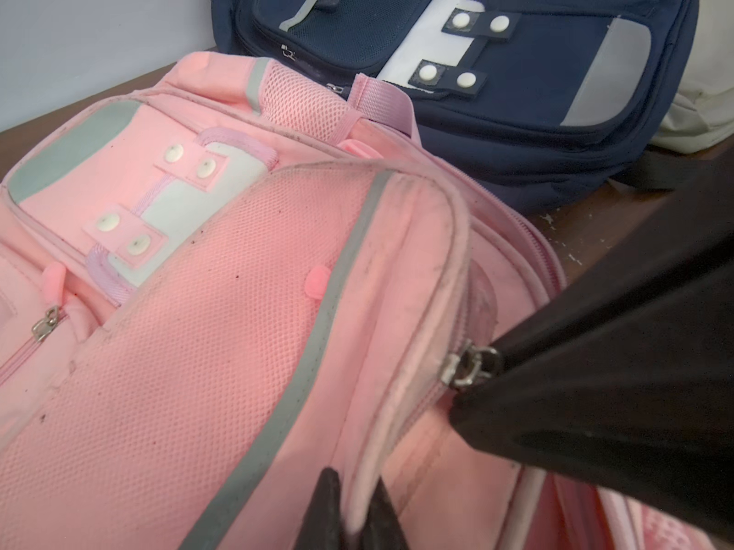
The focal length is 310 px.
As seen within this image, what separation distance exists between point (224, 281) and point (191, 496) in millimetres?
77

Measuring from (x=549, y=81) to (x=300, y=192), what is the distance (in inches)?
7.83

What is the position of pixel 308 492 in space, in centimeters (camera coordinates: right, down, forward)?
(-1.9, 6.6, 9.7)

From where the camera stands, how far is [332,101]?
19.7 cm

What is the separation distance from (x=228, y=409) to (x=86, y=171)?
0.205 meters

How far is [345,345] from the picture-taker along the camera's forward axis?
0.111 metres

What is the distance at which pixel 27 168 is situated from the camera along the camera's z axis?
0.666ft

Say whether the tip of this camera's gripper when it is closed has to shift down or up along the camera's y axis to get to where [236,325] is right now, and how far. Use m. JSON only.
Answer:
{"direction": "up", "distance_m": 0.032}

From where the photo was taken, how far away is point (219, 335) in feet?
0.406

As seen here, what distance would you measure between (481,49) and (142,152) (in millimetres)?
259

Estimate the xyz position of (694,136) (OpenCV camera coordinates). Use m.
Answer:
(0.257, -0.102, 0.266)

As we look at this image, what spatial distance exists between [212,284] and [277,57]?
24.3 cm

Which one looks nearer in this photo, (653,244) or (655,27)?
(653,244)

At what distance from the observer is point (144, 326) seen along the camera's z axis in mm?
128

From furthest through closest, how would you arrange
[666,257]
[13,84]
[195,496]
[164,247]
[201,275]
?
1. [13,84]
2. [164,247]
3. [201,275]
4. [195,496]
5. [666,257]

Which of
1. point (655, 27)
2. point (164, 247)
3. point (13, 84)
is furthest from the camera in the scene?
point (13, 84)

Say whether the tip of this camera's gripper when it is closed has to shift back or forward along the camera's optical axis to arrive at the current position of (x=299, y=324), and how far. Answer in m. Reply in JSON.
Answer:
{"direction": "forward", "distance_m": 0.029}

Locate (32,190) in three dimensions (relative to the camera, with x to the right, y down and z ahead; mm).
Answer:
(-231, -55, 196)

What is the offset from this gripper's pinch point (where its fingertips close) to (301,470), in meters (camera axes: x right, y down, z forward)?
(-0.015, 0.009, 0.006)

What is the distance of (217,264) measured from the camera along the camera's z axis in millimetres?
138

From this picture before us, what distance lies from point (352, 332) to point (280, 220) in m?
0.066

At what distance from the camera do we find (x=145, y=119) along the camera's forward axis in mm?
217

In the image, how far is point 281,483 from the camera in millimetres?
100

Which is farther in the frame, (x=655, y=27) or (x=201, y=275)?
(x=655, y=27)

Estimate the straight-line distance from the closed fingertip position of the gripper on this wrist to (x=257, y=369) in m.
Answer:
0.046

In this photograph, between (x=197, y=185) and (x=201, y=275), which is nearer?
(x=201, y=275)

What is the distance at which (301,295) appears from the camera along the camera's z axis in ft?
0.417
